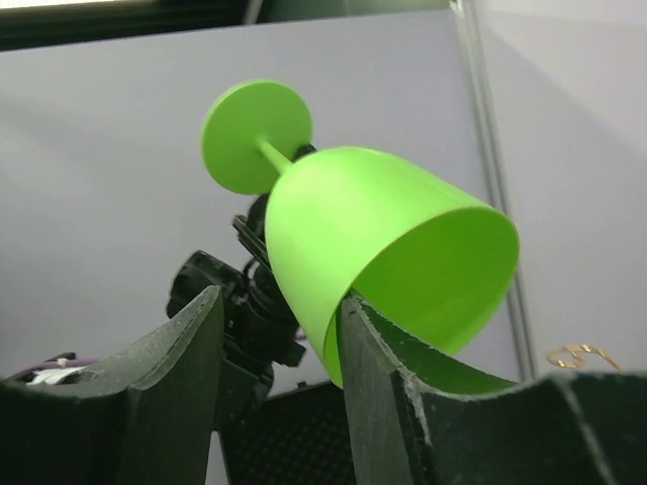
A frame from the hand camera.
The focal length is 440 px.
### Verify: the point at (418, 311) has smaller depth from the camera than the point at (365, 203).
no

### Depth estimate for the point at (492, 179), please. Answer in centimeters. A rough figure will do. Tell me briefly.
93 cm or so.

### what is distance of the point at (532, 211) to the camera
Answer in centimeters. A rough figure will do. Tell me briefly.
88 cm from the camera.

